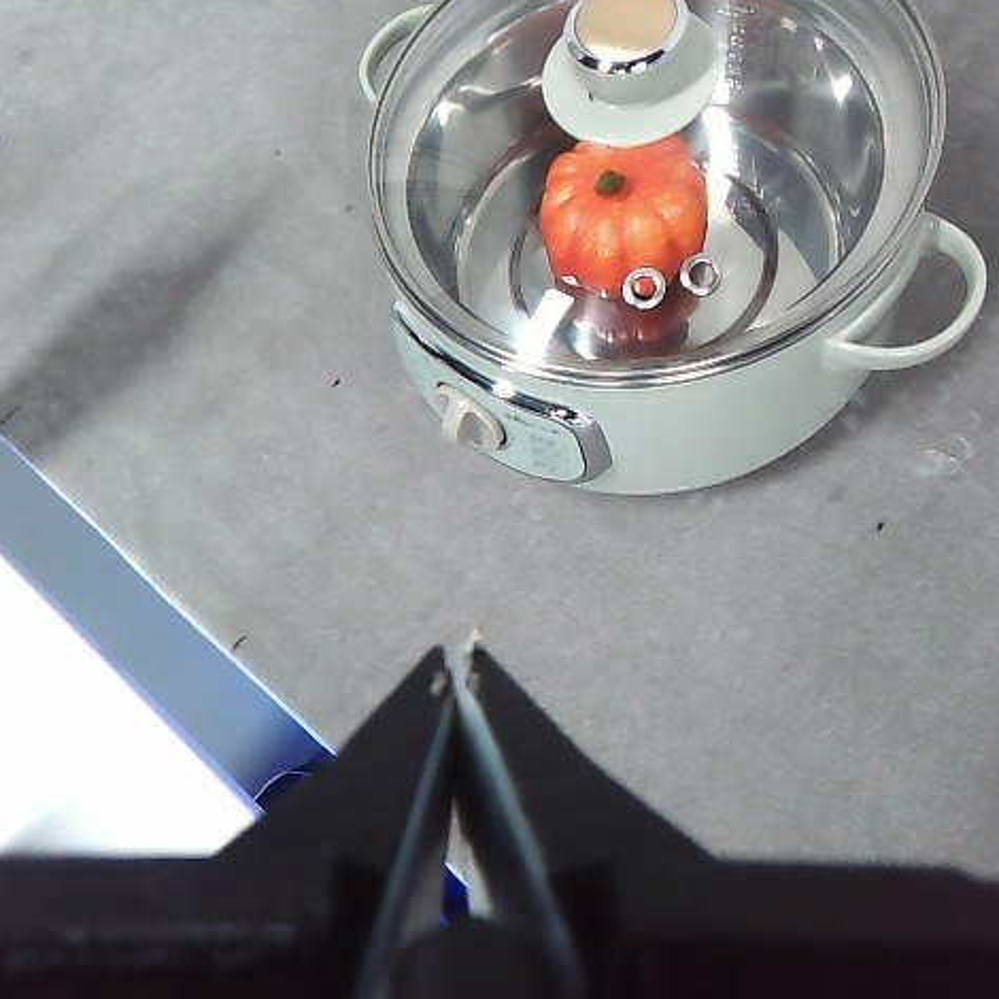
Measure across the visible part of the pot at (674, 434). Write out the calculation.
True span ≈ 22.0 cm
Edges: (379, 255), (924, 202)
Span in the image = √((924 - 379)² + (255 - 202)²) = 548 px
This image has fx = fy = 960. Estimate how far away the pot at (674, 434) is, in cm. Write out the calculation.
Depth = focal length · true span / span in the image = 960 · 22.0 / 548 = 38.5 cm
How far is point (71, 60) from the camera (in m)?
0.705
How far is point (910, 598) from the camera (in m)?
0.451
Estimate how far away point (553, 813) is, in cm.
8.6
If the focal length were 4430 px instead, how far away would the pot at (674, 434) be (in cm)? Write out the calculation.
Depth = focal length · true span / span in the image = 4430 · 22.0 / 548 = 177.8 cm
